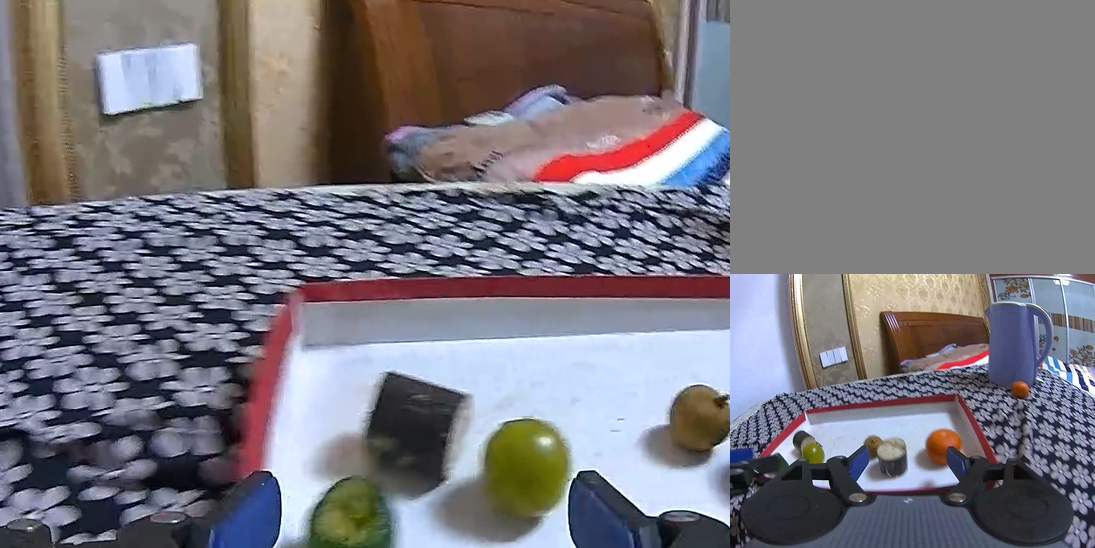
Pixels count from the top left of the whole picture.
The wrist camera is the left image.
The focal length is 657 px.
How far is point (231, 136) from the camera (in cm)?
103.7
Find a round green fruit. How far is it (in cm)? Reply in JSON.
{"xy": [527, 467], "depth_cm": 21.9}
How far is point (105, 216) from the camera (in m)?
0.540
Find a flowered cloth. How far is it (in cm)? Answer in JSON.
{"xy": [23, 314], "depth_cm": 37.1}
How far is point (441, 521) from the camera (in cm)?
23.0
